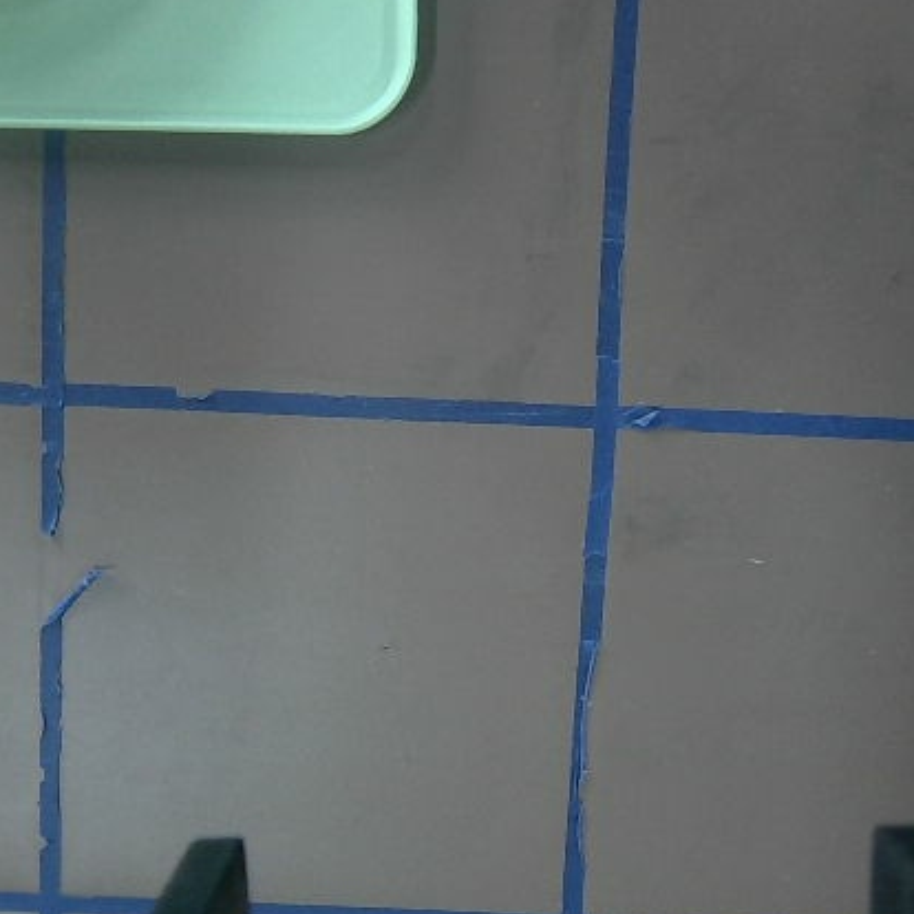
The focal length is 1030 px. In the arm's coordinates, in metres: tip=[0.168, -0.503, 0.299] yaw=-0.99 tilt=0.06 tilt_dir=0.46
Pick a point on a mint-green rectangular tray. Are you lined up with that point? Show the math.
Mint-green rectangular tray: at (254, 43)
Spot straight below the gripper: (505, 587)
Offset right in the image ≈ -0.102 m
Offset up in the image ≈ 0.236 m
Image right, in the arm's axes = (cos(yaw), sin(yaw)) = (cos(-0.99), sin(-0.99)) = (0.549, -0.836)
Image up, in the arm's axes = (-sin(yaw), cos(yaw)) = (0.836, 0.549)
Move = offset right × image right + offset up × image up = -0.102 × (0.549, -0.836) + 0.236 × (0.836, 0.549) = (0.141, 0.215) m
Target = tip + move = (0.168, -0.503) + (0.141, 0.215) = (0.309, -0.288) m
Length of the move = √(0.141² + 0.215²) = 0.257 m
Lined up (within 0.02 m)? 0.257 ≥ 0.02, so no
